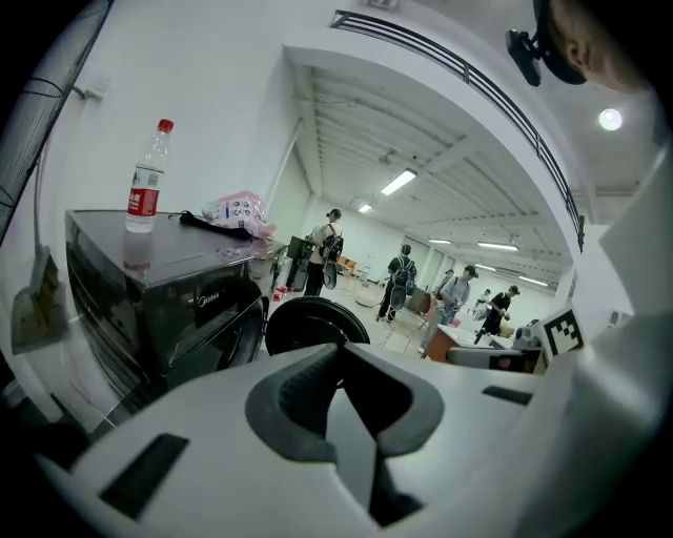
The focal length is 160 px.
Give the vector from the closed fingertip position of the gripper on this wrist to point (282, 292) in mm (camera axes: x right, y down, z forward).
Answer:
(-452, 138, 1126)

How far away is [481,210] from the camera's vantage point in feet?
8.13

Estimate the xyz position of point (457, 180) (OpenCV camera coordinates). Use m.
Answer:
(1.999, -1.479, 2.047)

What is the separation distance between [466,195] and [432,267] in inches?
114.95

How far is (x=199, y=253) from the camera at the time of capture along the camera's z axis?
9.02 inches

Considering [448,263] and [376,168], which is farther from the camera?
[448,263]

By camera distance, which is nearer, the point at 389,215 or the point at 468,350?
the point at 468,350

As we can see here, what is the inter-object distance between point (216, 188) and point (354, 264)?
4.43 metres

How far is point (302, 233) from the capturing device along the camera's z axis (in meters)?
4.97

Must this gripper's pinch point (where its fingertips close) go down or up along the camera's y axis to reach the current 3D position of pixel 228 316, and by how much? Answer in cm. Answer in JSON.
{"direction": "down", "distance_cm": 4.6}

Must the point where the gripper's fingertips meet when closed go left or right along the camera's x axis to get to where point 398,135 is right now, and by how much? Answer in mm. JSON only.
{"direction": "right", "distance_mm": 819}

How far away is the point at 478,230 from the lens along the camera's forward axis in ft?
10.45

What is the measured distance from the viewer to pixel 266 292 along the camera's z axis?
0.53 metres

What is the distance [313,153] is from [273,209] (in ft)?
5.00

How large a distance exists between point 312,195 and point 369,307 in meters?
3.83

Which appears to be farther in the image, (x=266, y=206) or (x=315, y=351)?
(x=266, y=206)

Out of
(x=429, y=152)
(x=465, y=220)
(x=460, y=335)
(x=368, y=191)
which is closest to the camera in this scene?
(x=460, y=335)

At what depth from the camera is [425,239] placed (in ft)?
15.85

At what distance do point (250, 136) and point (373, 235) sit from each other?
447.3 centimetres

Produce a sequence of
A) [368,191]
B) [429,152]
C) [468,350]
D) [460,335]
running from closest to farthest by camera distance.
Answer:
[468,350] < [460,335] < [429,152] < [368,191]

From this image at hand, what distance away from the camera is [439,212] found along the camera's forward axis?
3636mm

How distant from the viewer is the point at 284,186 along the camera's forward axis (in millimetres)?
2585

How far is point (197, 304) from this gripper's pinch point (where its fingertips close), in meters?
0.23

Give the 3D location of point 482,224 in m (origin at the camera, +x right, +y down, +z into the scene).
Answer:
(3.348, -1.039, 2.837)

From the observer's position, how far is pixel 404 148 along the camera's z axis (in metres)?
1.93

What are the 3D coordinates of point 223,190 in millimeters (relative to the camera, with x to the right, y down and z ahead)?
(-893, -618, 1013)

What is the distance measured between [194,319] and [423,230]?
5.67 m
